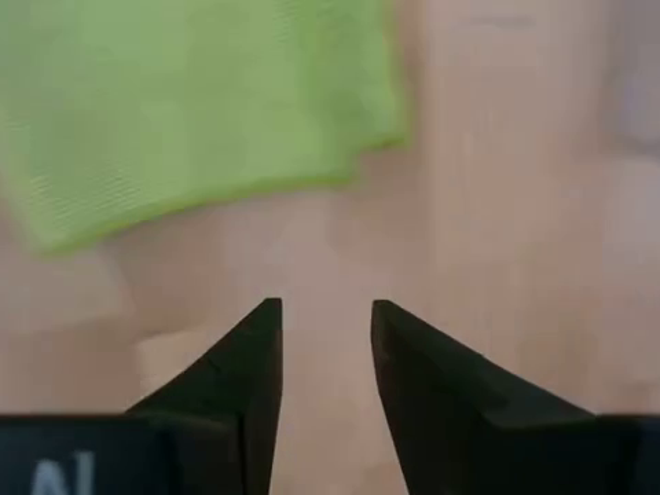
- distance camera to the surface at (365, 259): 20 centimetres
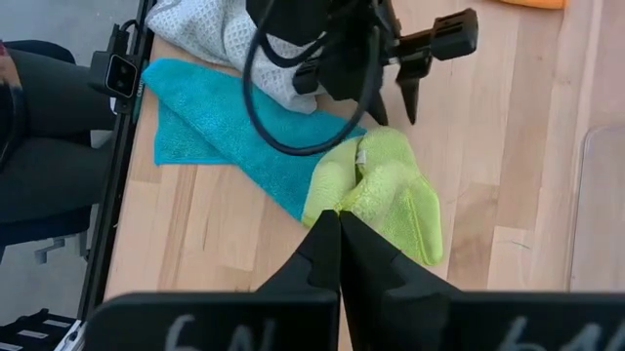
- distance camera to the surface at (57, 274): 114 centimetres
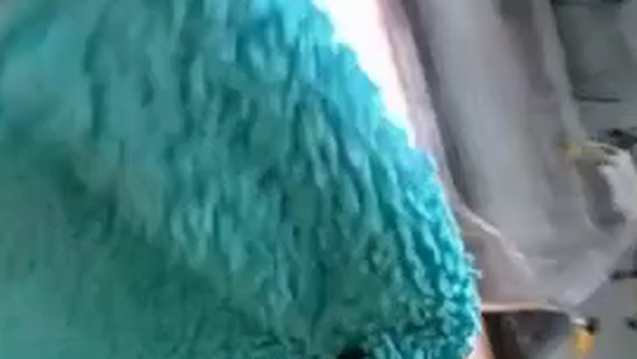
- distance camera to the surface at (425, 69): 47 centimetres
